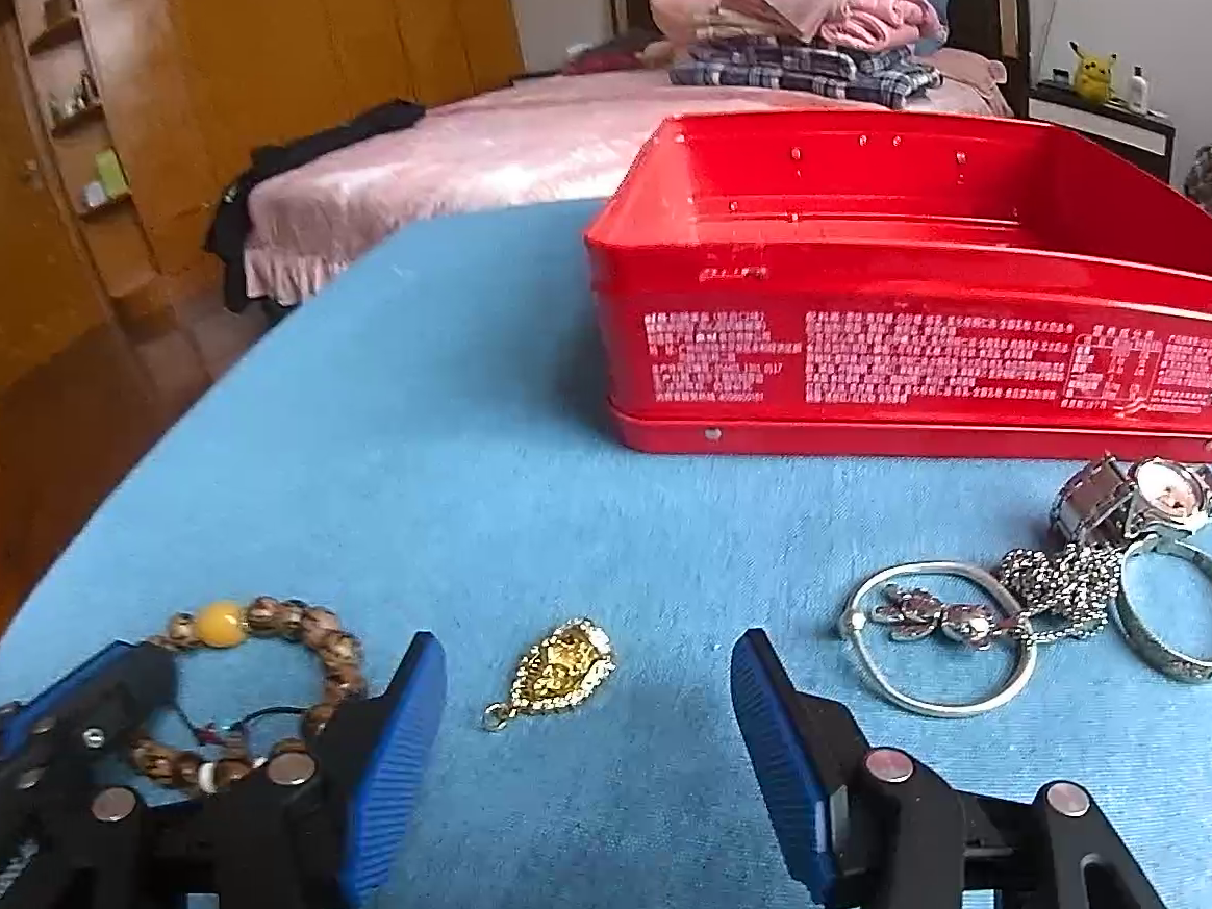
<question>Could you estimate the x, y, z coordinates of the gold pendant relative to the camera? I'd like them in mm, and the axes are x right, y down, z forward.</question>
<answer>(-6, 43, 140)</answer>
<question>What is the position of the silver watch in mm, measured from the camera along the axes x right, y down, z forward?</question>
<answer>(133, 6, 122)</answer>
